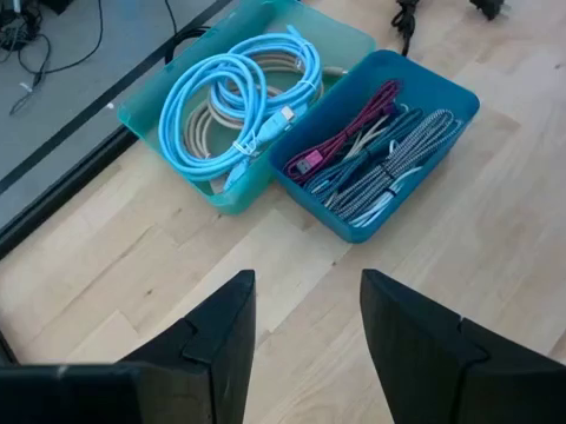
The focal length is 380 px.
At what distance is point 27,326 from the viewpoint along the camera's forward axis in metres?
0.411

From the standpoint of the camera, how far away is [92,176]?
18.78 inches

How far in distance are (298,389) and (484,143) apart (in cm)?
32.3

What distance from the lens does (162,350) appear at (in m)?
0.062

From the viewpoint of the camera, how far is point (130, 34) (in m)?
1.908

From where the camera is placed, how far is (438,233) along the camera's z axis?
38.9 cm

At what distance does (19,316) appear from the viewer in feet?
1.371

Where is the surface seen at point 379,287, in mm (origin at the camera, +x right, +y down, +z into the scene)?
(23, 18, 92)

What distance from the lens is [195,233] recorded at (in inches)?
16.83

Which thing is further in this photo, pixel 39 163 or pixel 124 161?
pixel 39 163

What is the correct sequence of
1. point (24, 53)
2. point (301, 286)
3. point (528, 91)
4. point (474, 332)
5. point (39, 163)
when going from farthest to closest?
point (24, 53) > point (39, 163) > point (528, 91) > point (301, 286) > point (474, 332)

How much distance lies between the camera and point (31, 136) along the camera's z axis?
173.6cm

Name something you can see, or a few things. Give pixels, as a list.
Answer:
- light-blue cable (234,99)

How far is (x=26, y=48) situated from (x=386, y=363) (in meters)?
2.537

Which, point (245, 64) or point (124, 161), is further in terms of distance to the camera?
point (124, 161)

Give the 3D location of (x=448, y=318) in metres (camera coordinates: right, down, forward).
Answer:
(0.033, 0.021, 0.076)

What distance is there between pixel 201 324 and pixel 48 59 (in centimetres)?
235.8

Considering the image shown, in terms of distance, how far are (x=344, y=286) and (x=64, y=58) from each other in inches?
83.59
